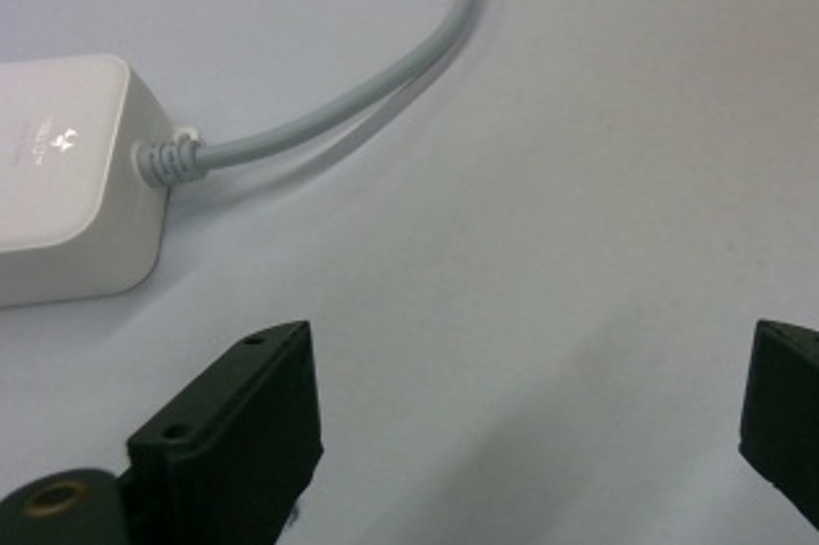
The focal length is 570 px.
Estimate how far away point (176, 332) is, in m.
0.17
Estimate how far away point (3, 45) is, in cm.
21.8
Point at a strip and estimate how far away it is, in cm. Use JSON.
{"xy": [35, 183], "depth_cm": 15.3}
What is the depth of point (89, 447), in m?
0.15
